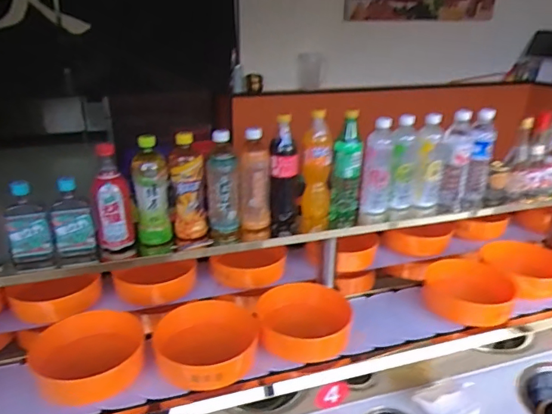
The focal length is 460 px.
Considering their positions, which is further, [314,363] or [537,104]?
[537,104]

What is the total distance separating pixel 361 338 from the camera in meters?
0.979

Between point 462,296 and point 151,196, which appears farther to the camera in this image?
point 462,296

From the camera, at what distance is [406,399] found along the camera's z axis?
0.911 metres

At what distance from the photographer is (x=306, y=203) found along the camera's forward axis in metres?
1.054

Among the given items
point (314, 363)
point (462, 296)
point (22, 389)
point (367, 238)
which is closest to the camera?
point (22, 389)

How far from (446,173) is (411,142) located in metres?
0.128

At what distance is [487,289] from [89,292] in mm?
958

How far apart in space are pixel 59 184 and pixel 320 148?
0.533 metres

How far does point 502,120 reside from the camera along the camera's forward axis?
110.7 cm

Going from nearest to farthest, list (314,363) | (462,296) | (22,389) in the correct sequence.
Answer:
(22,389), (314,363), (462,296)

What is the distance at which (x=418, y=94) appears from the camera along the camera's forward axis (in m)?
1.062

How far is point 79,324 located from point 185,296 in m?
0.262

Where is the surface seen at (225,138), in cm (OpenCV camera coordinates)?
(-10.4, -14.1, 93.7)

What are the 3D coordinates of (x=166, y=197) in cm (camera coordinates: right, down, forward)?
(-22.7, -1.9, 94.9)

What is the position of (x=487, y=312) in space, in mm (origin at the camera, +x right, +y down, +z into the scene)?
(471, 234, 1016)

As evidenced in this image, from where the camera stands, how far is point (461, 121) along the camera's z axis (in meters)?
1.078

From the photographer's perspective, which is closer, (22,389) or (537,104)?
(22,389)

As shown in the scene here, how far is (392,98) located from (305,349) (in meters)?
0.592

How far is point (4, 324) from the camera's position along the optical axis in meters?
1.080

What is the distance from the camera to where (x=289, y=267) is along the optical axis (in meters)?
1.205

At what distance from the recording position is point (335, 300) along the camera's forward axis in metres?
1.014

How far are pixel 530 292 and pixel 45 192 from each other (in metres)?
1.121
